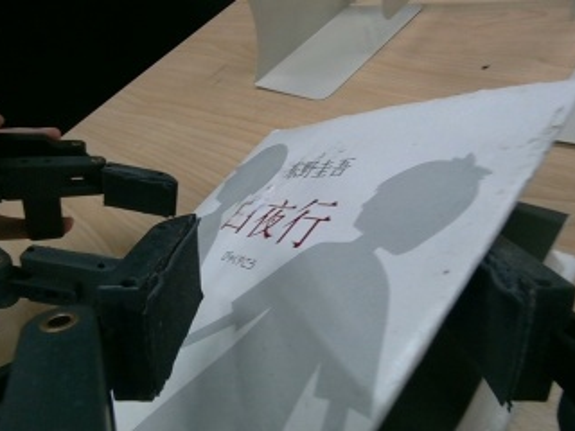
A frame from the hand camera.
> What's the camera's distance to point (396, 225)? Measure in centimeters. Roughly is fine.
8 cm.
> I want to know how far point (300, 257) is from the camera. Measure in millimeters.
95 mm.
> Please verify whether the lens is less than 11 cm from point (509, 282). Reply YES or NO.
YES.
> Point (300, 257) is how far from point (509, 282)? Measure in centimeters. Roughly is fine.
4 cm.
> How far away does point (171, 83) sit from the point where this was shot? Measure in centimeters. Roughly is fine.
44 cm.
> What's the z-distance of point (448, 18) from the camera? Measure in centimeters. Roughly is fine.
30 cm.
